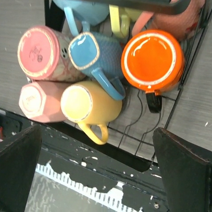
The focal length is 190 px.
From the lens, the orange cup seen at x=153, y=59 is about 25.9 cm away.
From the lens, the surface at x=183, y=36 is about 29.9 cm away.
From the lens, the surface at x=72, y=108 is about 29.1 cm away.
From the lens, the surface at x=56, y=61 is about 29.2 cm away.
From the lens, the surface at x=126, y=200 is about 39.7 cm away.
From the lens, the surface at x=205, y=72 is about 33.2 cm away.
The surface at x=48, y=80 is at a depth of 32.0 cm.
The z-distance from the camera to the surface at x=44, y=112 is 31.1 cm.
